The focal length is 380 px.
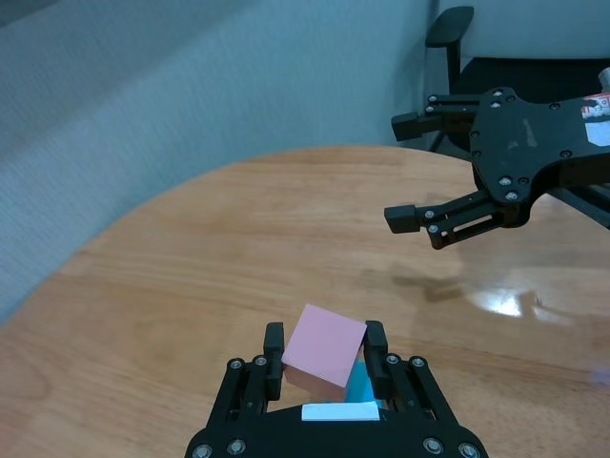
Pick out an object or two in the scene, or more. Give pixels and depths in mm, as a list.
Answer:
- pink block (324, 346): 163 mm
- dark chair (448, 28): 970 mm

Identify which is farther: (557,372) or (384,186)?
(384,186)

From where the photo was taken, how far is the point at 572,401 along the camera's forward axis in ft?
0.74

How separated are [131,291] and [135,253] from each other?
2.03 inches

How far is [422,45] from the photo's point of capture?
3.788ft

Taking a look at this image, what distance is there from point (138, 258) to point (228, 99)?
28.4cm

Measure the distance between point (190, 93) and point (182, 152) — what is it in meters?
0.08

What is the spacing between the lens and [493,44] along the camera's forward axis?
3.559 ft

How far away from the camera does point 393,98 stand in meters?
1.08

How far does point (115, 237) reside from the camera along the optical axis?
42.9 cm

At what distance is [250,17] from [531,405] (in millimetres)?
572

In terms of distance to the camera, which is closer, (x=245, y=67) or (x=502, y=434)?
(x=502, y=434)

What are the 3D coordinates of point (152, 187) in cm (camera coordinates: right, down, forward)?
(-19.5, -6.0, 49.2)

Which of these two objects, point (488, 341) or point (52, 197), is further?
point (52, 197)

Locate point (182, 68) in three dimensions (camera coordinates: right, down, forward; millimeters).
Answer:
(-152, -211, 478)

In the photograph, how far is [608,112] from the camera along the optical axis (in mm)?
192

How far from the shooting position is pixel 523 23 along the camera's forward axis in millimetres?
1019

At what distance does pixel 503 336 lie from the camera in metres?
0.26
